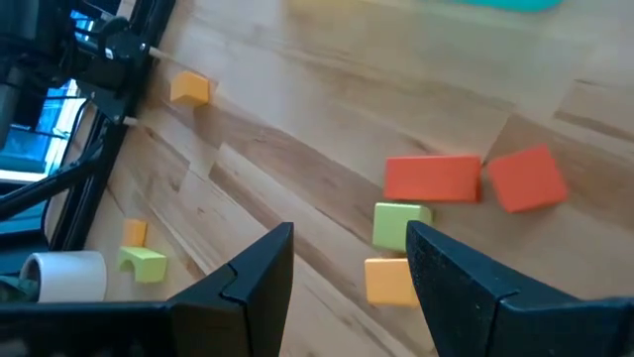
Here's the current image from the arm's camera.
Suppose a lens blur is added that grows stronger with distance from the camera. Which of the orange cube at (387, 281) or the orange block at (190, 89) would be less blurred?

the orange cube

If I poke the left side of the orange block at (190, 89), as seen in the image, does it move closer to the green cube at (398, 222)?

yes

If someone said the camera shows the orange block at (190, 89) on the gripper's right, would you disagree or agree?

disagree

